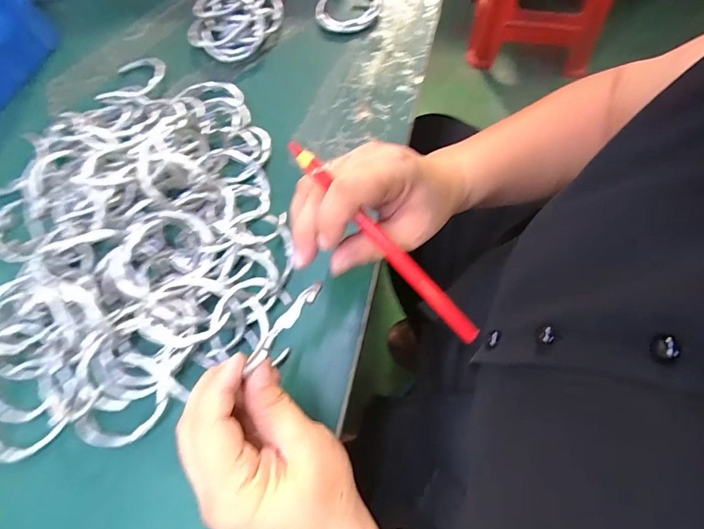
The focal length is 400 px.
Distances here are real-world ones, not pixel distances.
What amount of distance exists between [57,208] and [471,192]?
1.086 feet

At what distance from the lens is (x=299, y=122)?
380 mm

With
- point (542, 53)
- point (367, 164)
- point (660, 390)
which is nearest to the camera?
point (660, 390)

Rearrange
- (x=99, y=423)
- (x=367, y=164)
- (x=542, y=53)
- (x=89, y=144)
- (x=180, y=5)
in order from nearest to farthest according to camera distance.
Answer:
(x=367, y=164) → (x=99, y=423) → (x=89, y=144) → (x=180, y=5) → (x=542, y=53)

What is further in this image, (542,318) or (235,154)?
(235,154)

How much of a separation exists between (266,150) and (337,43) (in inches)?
5.71

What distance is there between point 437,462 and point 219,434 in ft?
0.557

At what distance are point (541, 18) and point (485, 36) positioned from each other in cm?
16.1

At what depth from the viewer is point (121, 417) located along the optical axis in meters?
0.312

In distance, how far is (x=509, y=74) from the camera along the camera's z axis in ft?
4.210

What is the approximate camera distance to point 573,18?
1071 millimetres

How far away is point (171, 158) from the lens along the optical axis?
299 mm

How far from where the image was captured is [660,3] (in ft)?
4.423

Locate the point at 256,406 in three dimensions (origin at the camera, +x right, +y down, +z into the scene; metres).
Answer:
(-0.050, 0.075, 0.226)

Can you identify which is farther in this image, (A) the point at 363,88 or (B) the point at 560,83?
(B) the point at 560,83

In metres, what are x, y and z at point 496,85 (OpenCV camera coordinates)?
(0.493, -0.604, 1.290)

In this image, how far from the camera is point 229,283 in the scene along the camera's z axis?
31.4 centimetres

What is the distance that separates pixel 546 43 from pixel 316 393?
1296 millimetres

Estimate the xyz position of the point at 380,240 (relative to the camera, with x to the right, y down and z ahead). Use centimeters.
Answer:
(1.8, -1.5, 24.0)

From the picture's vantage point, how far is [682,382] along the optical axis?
0.147m

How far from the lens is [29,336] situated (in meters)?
0.324

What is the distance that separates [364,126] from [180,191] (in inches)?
6.69

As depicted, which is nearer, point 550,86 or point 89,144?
point 89,144
